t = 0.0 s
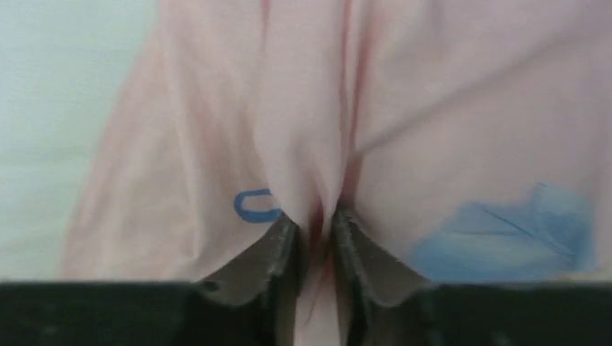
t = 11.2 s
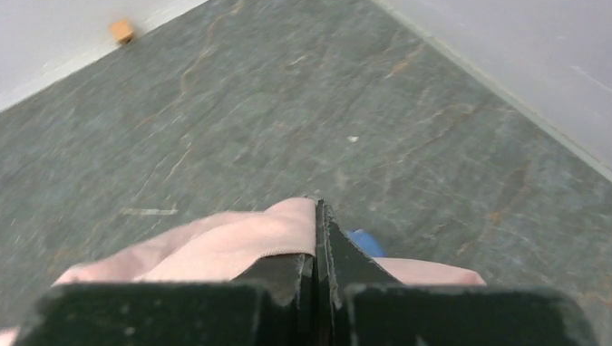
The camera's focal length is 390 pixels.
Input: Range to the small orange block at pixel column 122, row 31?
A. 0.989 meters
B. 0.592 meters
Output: B.
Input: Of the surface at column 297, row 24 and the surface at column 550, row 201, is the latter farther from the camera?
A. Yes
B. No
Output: B.
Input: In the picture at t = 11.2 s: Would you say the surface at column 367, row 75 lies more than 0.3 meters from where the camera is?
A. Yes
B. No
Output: A.
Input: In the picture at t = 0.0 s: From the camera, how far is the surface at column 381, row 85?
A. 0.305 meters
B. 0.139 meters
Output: B.
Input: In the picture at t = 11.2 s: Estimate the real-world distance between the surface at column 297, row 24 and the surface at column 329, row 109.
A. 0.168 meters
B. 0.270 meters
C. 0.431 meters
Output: A.
